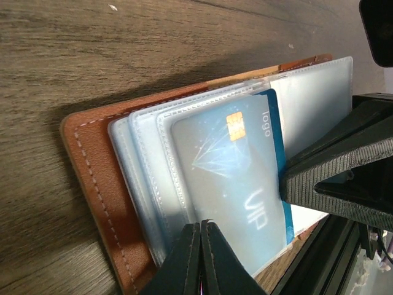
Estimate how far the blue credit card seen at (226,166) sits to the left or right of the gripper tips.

11 mm to the right

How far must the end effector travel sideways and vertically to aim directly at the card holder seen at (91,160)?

34 mm to the left / 37 mm up

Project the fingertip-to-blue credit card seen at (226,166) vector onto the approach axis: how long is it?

18 mm

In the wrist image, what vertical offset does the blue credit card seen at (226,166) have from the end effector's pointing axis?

22 mm up

